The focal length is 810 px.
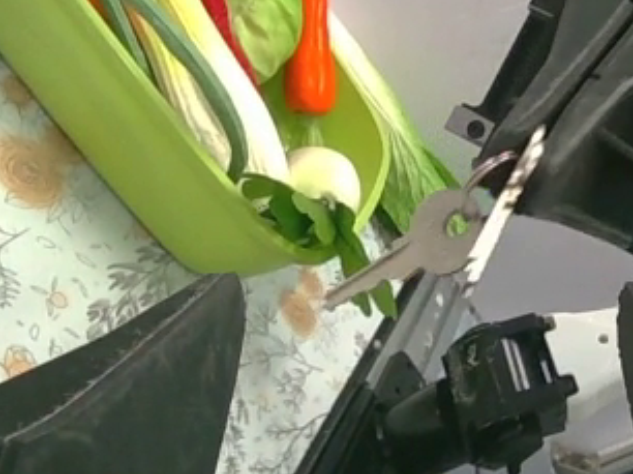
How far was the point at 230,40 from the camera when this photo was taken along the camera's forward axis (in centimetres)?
56.3

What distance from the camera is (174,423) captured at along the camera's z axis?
11.9 centimetres

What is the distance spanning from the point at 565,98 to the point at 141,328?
4.39 inches

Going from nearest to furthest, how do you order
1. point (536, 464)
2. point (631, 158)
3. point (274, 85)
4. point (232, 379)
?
point (232, 379) < point (631, 158) < point (274, 85) < point (536, 464)

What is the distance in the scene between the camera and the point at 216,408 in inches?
5.53

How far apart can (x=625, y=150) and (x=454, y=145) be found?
0.59 meters

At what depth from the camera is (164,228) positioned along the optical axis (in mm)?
503

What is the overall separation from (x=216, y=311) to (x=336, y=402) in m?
0.46

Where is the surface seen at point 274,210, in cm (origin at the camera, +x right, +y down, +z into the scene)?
(-2.2, -1.5, 46.3)

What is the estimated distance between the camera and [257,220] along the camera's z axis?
0.47 metres

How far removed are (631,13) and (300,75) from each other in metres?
0.47

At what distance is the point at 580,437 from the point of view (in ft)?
2.83

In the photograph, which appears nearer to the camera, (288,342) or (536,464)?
(288,342)

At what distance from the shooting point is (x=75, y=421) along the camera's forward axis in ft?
0.29

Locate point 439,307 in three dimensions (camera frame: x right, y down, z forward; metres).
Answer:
(0.123, 0.069, 0.797)

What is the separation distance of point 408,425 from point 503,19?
39.3 cm

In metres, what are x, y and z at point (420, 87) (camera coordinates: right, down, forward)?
(0.104, -0.147, 0.790)

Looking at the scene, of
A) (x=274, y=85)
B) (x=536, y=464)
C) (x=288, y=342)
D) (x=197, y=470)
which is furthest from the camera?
(x=536, y=464)

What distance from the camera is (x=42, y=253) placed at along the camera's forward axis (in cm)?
44.6

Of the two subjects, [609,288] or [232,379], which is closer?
[232,379]

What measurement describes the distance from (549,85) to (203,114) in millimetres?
330

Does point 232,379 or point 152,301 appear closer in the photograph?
point 232,379

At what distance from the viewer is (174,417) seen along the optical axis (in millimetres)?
119
